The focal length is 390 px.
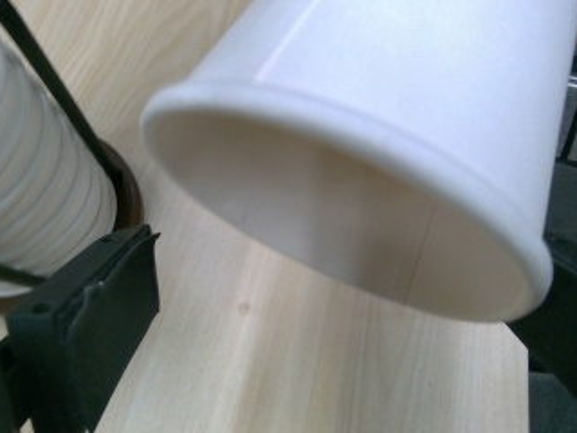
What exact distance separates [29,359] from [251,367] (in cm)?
14.3

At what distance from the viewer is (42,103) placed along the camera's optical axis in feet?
0.481

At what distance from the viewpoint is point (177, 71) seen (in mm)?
268

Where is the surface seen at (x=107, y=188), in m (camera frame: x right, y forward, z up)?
(-0.093, 0.200, 0.014)

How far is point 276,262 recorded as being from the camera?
216mm

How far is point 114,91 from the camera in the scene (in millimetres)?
257

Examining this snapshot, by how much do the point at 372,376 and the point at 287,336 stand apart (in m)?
0.046

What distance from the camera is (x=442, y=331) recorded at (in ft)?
0.677

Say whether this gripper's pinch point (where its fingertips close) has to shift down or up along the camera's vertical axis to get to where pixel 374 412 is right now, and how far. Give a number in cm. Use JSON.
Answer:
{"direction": "down", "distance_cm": 8.7}

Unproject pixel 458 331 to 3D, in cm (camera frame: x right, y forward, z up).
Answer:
(9.0, 20.7, -6.1)

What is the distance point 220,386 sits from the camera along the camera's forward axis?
0.622 feet

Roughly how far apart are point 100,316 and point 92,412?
1.7 centimetres

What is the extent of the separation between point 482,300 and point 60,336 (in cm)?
7.6

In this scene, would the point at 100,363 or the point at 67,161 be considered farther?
the point at 67,161

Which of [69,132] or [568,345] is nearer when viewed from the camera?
[568,345]

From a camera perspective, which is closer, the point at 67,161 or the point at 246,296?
the point at 67,161

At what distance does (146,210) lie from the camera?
0.224 metres

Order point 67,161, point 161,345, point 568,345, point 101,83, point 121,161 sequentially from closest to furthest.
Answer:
point 568,345, point 67,161, point 161,345, point 121,161, point 101,83

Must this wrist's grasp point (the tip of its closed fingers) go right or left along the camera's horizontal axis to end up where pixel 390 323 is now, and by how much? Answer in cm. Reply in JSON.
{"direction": "right", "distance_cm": 4.4}

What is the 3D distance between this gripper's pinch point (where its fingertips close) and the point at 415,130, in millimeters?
64

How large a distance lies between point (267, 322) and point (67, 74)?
211 millimetres

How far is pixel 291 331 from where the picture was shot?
202mm

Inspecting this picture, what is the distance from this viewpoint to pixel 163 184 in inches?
9.10

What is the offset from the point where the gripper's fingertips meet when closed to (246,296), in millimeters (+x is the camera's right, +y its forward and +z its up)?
(-32, 94, -35)

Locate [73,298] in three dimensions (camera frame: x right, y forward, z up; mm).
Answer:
(-37, 66, -14)

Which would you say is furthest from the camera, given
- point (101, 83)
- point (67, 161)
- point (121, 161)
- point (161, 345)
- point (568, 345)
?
point (101, 83)
